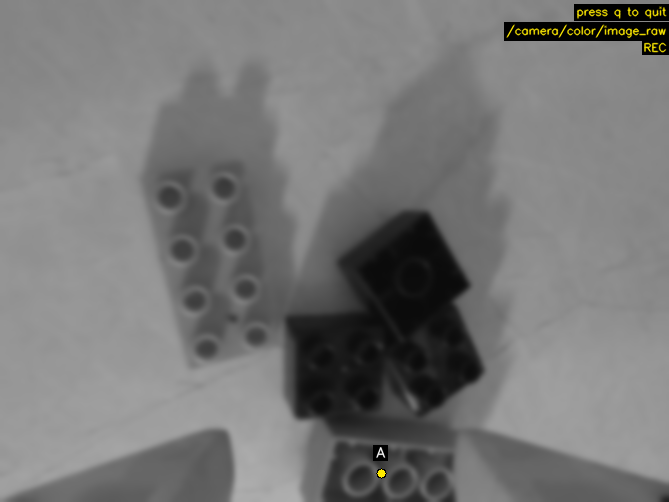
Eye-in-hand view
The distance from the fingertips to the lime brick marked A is 0.08 meters.
